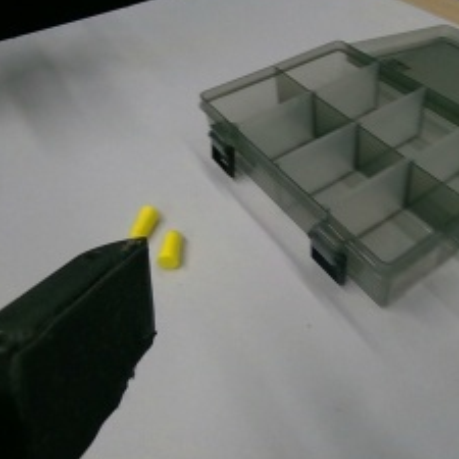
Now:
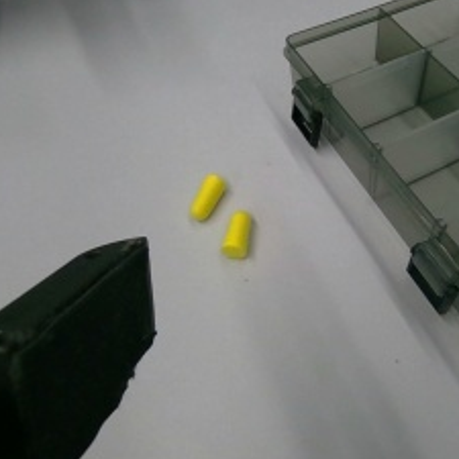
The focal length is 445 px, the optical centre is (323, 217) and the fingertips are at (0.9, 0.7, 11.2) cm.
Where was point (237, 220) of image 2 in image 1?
[169, 237]
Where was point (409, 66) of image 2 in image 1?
[299, 105]
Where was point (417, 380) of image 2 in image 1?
[325, 337]
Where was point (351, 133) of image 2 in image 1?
[260, 160]
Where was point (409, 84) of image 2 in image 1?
[303, 121]
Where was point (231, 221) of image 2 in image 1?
[164, 239]
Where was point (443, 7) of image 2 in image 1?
[328, 63]
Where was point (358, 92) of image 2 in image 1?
[260, 128]
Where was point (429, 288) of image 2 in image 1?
[326, 262]
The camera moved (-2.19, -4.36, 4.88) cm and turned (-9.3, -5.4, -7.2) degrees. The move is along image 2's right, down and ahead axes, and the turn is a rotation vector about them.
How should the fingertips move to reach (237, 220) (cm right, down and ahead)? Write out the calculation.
Same point in image 1: (169, 237)
Lens distortion: small
With the camera's turn undone = (169, 237) rotated by (9.3, 5.4, 7.2) degrees = (217, 149)
Disparity in y = 149 - 220 = -71 px
Pixels from centre = 149 - 217 = -68 px
Depth = (focal length * move down - pixels from centre * move ahead) / disparity = (445 * (-4.36) - (-68) * 4.88) / (-71) = (-1940.2 - (-331.84)) / (-71) = -1608.36 / (-71) = 22.7 cm
Right of the camera = (x - centre x) * depth / focal length = (237 - 323) * 22.7 / 445 = -4.4 cm
Down from the camera = (y - centre y) * depth / focal length = (220 - 217) * 22.7 / 445 = 0.2 cm
From the fingertips = (right, down, depth) - fingertips = (-4.4, 0.2, 22.7) - (0.9, 0.7, 11.2) = (-5.3, -0.5, 11.5) cm
If I closed now, would that point be between the fingertips? no
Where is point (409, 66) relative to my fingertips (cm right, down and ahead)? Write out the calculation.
Same point in image 1: (299, 105)
Lens distortion: small
With the camera's turn undone = (299, 105) rotated by (9.3, 5.4, 7.2) degrees = (361, 25)
Disparity in x = 361 - 409 = -48 px
Pixels from centre = 361 - 323 = 38 px
Depth = (focal length * move right - pixels from centre * move ahead) / disparity = (445 * (-2.19) - 38 * 4.88) / (-48) = (-974.55 - 185.44) / (-48) = -1159.99 / (-48) = 24.2 cm
Right of the camera = (x - centre x) * depth / focal length = (409 - 323) * 24.2 / 445 = 4.7 cm
Down from the camera = (y - centre y) * depth / focal length = (66 - 217) * 24.2 / 445 = -8.2 cm
From the fingertips = (right, down, depth) - fingertips = (4.7, -8.2, 24.2) - (0.9, 0.7, 11.2) = (3.8, -8.9, 13.0) cm
If I closed now, would that point be between the fingertips? no
